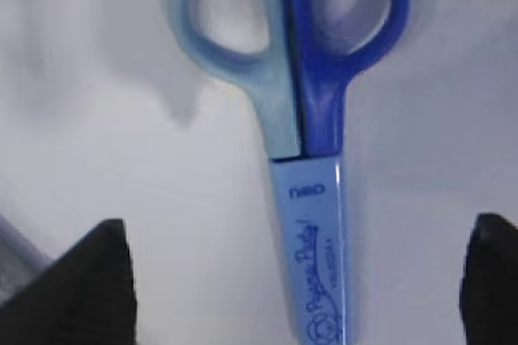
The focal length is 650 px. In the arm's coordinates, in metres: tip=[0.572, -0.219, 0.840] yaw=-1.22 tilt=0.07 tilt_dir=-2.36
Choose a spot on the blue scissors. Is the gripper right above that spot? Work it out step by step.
Blue scissors: at (301, 138)
Spot straight below the gripper: (289, 132)
Offset right in the picture ≈ 0.003 m
Offset up in the picture ≈ -0.002 m
Picture right, in the arm's axes = (cos(yaw), sin(yaw)) = (cos(-1.22), sin(-1.22)) = (0.344, -0.939)
Picture up, in the arm's axes = (-sin(yaw), cos(yaw)) = (0.939, 0.344)
Move = offset right × picture right + offset up × picture up = 0.003 × (0.344, -0.939) + (-0.002) × (0.939, 0.344) = (-0.001, -0.004) m
Goal = tip + move = (0.572, -0.219) + (-0.001, -0.004) = (0.571, -0.223) m
Length of the move = √((-0.001)² + (-0.004)²) = 0.004 m
Lined up (within 0.02 m)? 0.004 < 0.02, so yes
